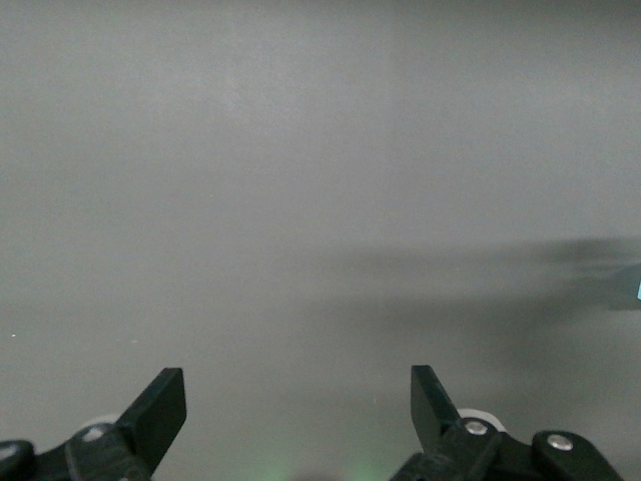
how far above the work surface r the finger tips The tips are 39.7 cm up.
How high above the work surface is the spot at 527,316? Its height is 0.0 cm.
